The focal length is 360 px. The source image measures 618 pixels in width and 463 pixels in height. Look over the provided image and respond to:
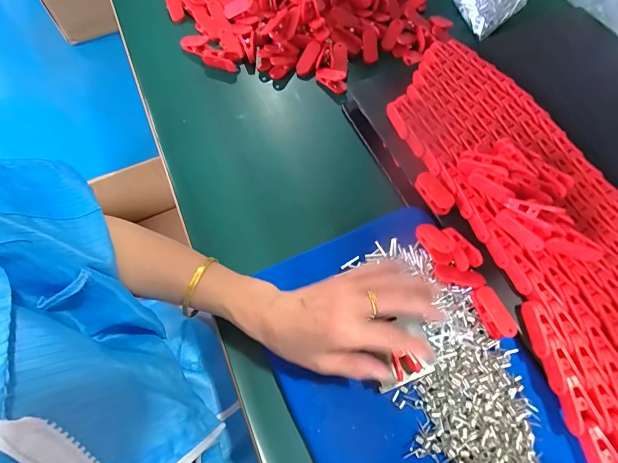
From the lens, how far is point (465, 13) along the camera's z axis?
0.56 m

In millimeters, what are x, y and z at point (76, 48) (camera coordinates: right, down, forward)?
(-1110, -872, 1723)

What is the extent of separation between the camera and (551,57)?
1.668 feet

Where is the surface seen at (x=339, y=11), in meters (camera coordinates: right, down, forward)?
(0.045, -0.324, 0.532)

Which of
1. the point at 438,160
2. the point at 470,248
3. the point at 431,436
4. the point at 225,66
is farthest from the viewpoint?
the point at 225,66

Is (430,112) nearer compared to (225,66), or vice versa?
(430,112)

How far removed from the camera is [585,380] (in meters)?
0.30

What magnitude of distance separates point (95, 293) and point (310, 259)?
202 mm

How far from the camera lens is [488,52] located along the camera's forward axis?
49.9 centimetres

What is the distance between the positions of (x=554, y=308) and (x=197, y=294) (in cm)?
31.8

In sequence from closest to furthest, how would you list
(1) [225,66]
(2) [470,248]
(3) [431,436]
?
(3) [431,436]
(2) [470,248]
(1) [225,66]

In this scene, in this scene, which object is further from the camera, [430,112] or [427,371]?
[430,112]

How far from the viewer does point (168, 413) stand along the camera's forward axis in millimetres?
258

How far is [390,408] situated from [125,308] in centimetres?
24.5

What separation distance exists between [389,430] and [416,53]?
1.631 feet

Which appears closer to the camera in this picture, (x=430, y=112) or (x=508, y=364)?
(x=508, y=364)

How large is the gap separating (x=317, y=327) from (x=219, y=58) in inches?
16.24

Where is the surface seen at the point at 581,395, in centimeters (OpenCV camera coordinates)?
(22.4, 13.5, 29.7)

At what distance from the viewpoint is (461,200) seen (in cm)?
38.3

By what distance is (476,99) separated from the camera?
43.5 cm

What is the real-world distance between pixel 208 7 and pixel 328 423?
0.58 metres

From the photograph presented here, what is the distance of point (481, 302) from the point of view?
344mm

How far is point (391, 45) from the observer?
20.68 inches
